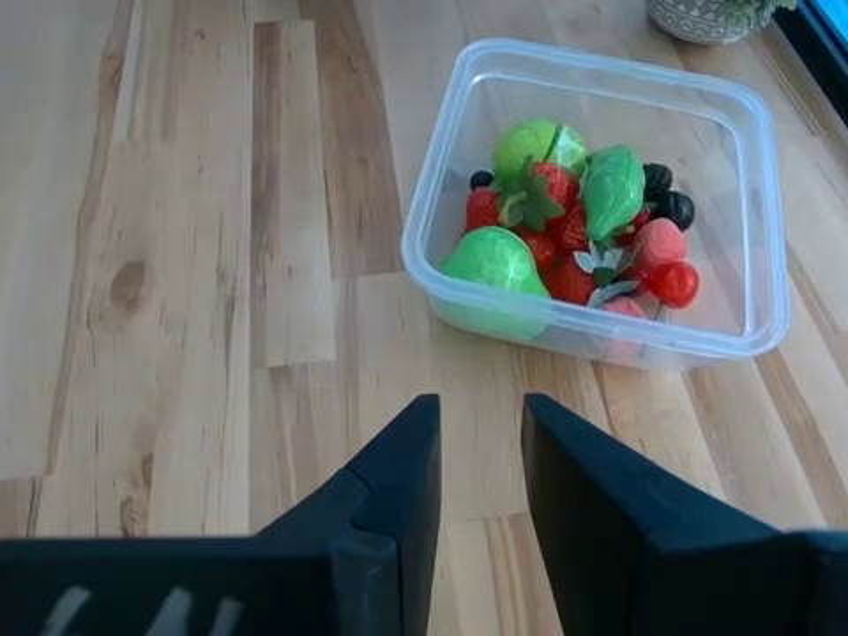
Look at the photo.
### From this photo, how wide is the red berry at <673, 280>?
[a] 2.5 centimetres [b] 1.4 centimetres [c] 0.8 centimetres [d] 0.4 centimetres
[a] 2.5 centimetres

